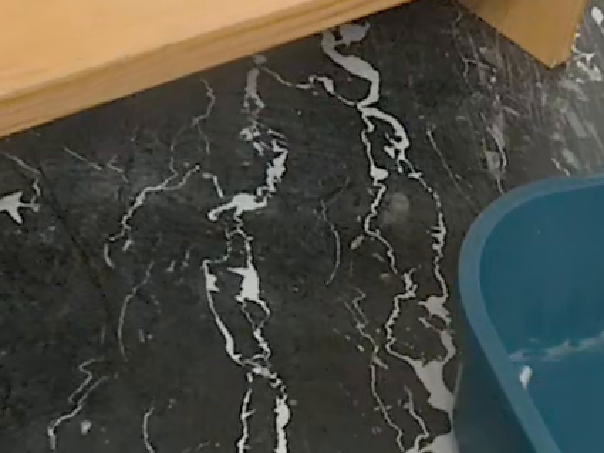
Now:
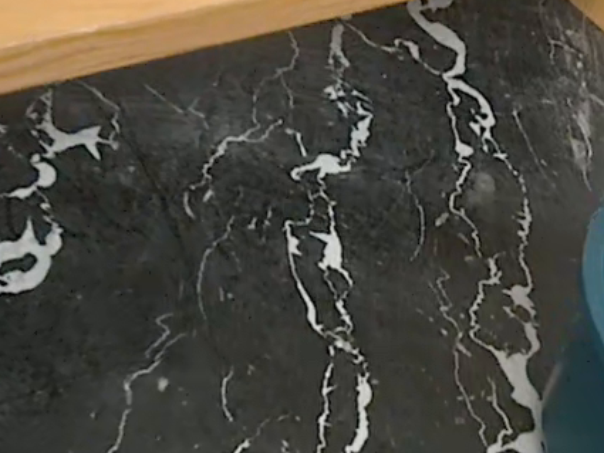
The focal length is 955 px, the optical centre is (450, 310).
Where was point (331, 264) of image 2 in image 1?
[249, 296]
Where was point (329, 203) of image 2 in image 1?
[245, 239]
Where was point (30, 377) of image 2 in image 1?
out of view
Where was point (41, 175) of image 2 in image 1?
out of view
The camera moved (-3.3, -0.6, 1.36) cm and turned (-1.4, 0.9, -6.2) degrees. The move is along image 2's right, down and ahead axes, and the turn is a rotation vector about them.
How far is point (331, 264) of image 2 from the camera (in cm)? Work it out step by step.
Match in image 1: (249, 296)
Lens distortion: small
Without the rotation = (249, 296) rotated by (1.4, -0.9, 6.2) degrees = (237, 250)
Shift in x = 237 - 331 = -94 px
Pixels from centre = 237 - 450 = -213 px
Depth = (focal length * move right - pixels from centre * move ahead) / shift = (955 * (-3.3) - (-213) * 1.36) / (-94) = (-3151.5 - (-289.68)) / (-94) = -2861.82 / (-94) = 30.4 cm
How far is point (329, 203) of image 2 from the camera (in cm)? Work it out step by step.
Match in image 1: (245, 239)
Lens distortion: small, but non-square pixels can throw off triangulation
Depth by eye: about 32.2 cm
